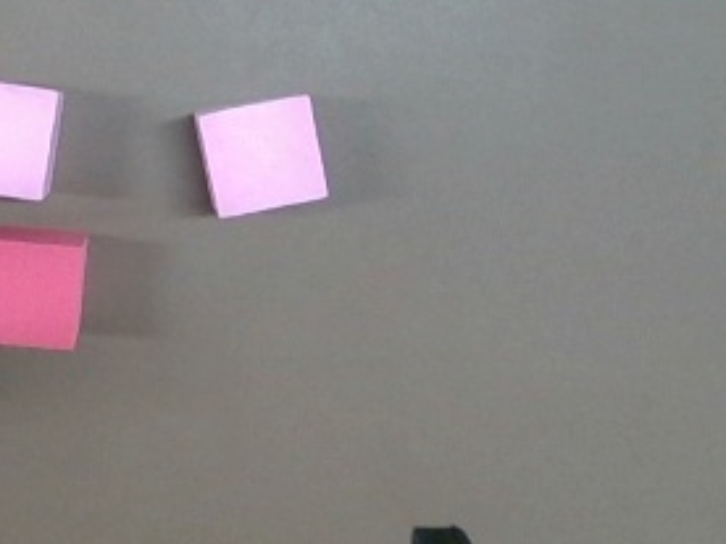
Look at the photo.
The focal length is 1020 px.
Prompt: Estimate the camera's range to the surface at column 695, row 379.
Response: About 701mm.

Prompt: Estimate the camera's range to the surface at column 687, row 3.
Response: About 653mm.

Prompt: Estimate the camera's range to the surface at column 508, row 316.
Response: About 670mm.

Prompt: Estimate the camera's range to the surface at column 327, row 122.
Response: About 624mm.

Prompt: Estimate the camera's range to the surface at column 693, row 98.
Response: About 665mm.

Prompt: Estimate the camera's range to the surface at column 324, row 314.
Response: About 647mm.

